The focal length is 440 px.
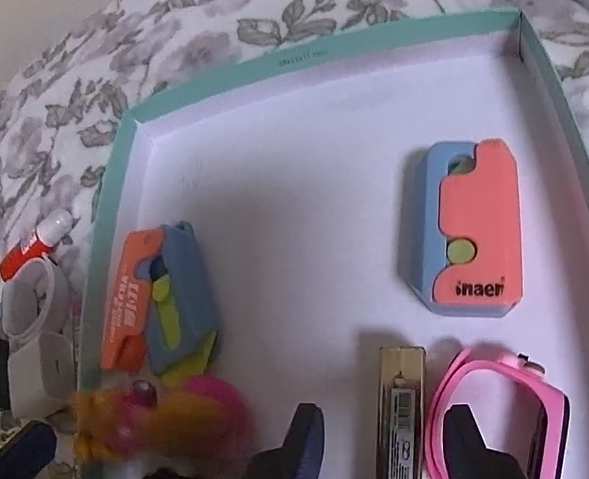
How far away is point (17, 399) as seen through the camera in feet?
0.683

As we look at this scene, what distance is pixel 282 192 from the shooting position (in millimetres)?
210

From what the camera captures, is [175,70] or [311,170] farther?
[175,70]

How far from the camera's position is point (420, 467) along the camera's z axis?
0.398ft

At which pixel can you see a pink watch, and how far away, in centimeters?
(513, 412), 13.3 centimeters

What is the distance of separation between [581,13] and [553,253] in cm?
16.7

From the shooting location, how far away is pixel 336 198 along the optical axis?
0.646ft

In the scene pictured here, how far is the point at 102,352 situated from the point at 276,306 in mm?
90

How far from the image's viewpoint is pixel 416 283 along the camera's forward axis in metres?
0.152

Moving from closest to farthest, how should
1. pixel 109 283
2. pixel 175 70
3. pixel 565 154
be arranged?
pixel 565 154, pixel 109 283, pixel 175 70

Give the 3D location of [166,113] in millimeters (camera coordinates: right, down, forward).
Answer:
(-80, -77, 250)

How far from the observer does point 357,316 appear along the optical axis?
171 mm

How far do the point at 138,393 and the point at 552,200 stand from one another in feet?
0.619

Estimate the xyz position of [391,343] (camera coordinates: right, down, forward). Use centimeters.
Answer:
(3.7, 4.0, 16.1)

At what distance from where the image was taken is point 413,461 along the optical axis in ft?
0.402

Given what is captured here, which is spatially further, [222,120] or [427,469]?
[222,120]

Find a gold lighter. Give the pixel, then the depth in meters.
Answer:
(400, 454), 0.125 meters

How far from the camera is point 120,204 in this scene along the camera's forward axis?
234 mm

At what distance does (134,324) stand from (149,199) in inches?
3.37
